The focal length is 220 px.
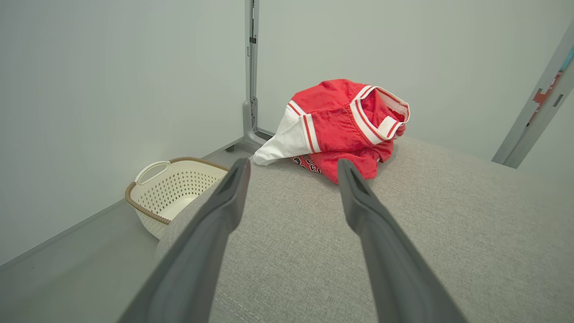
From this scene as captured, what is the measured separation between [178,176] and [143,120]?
210 mm

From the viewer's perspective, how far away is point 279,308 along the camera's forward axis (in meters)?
0.197

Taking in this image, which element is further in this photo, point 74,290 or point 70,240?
point 70,240

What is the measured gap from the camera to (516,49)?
0.555 m

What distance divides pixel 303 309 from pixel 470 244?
0.676ft

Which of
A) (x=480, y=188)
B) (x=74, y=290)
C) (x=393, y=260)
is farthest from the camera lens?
(x=74, y=290)

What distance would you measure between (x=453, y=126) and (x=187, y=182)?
0.899 metres

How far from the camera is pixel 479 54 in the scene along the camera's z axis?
60.0cm

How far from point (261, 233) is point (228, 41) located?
731mm

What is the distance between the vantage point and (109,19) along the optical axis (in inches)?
18.07

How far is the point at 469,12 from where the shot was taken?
57.5 cm

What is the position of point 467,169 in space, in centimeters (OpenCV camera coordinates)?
(32.2, 2.6, 38.2)

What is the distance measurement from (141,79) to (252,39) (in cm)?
53.0

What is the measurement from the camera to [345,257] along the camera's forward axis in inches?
9.06

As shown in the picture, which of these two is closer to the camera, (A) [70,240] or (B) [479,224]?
(B) [479,224]

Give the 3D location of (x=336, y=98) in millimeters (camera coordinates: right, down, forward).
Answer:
(75, -86, 331)

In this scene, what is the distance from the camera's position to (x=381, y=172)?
13.79 inches

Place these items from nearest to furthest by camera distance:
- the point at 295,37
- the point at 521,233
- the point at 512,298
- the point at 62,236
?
the point at 512,298, the point at 521,233, the point at 62,236, the point at 295,37

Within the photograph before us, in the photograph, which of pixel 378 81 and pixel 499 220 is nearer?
pixel 499 220

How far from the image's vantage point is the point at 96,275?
480 mm

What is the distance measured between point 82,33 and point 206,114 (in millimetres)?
397

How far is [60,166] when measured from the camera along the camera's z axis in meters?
0.465

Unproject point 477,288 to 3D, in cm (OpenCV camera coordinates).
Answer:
(18.7, 13.1, 20.4)
